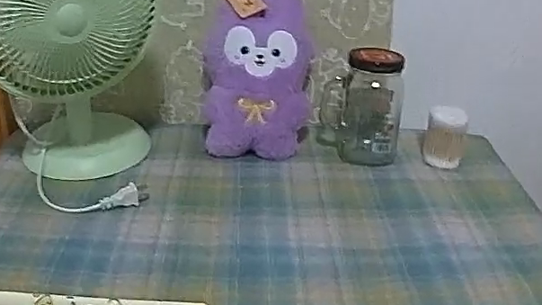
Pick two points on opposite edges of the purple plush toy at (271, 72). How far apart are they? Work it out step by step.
Real span ≈ 12.8 cm
Edges: (207, 71), (307, 74)
Apparent span = √((307 − 207)² + (74 − 71)²) = 100 px
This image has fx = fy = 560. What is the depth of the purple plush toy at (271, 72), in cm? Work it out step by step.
Depth = focal length × real span ÷ apparent span = 560 × 12.8 ÷ 100 = 71.7 cm
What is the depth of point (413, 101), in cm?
78.7
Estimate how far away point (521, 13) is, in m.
0.719
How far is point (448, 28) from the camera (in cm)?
73.6
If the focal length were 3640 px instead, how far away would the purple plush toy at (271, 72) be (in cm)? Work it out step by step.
Depth = focal length × real span ÷ apparent span = 3640 × 12.8 ÷ 100 = 465.9 cm
